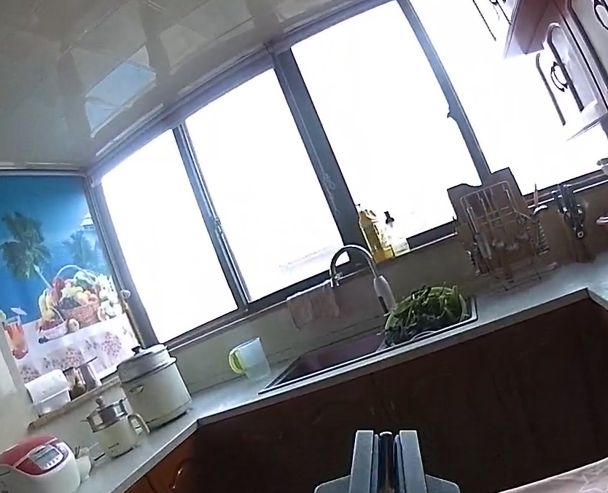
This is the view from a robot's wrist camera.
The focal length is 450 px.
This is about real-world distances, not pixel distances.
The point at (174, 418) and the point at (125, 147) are 5.2 ft apart.
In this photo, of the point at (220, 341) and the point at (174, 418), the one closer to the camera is the point at (174, 418).
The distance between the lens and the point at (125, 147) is 8.1 ft.
